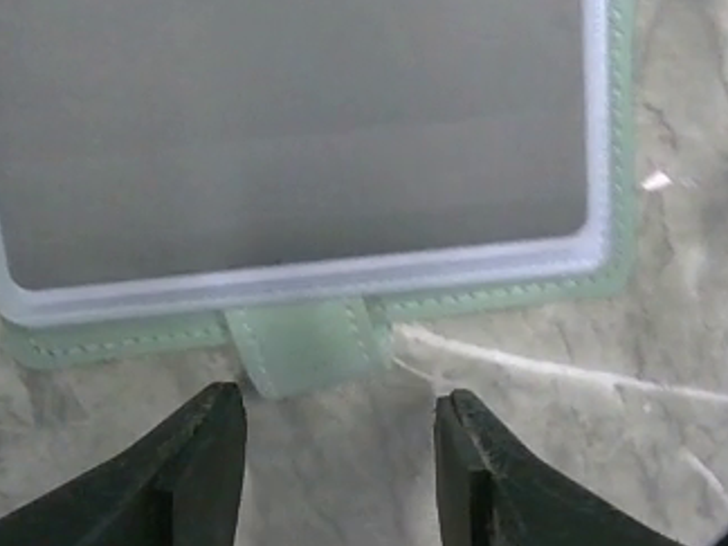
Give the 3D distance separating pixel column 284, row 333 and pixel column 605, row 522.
approx. 8.0 centimetres
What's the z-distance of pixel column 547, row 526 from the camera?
approx. 8.2 centimetres
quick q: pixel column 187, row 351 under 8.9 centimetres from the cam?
no
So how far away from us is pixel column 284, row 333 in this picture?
approx. 15.3 centimetres
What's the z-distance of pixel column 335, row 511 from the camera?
approx. 16.7 centimetres
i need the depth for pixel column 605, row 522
approx. 8.4 centimetres
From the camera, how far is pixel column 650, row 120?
approx. 14.4 centimetres
